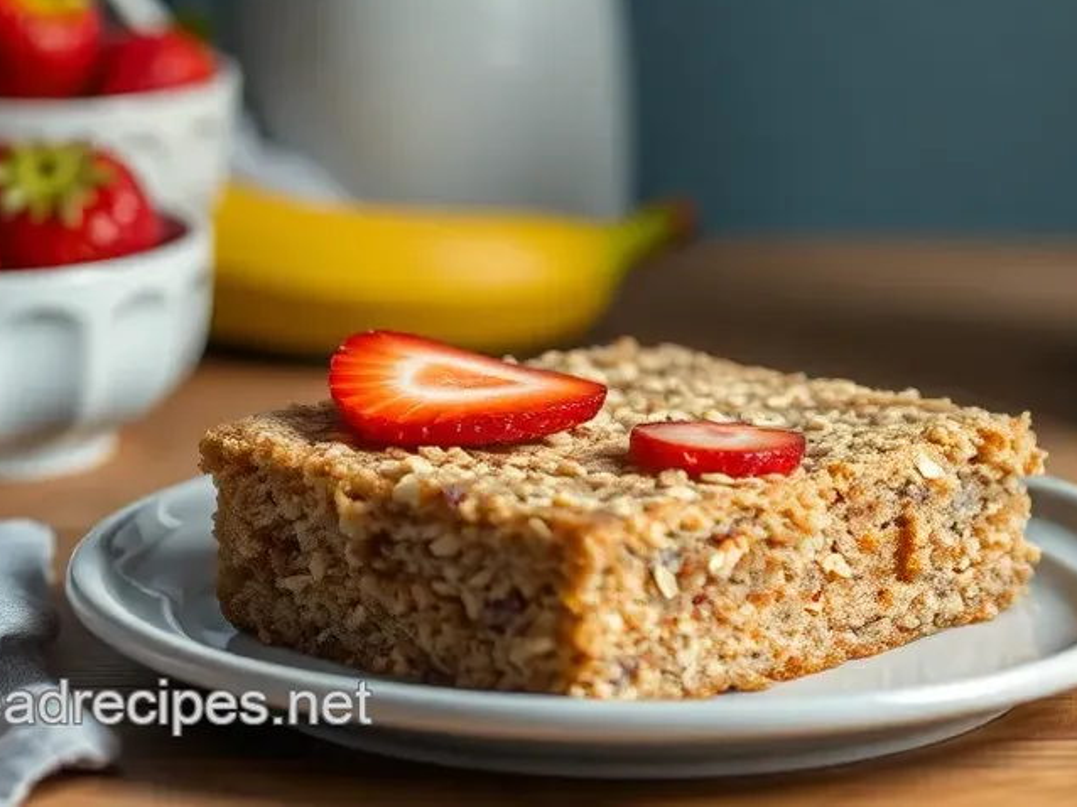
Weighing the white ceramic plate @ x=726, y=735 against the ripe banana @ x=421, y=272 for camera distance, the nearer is the white ceramic plate.
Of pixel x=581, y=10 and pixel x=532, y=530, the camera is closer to pixel x=532, y=530.
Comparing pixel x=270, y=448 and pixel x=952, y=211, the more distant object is pixel x=952, y=211.
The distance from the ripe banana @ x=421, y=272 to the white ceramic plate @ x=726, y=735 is 0.309 m.
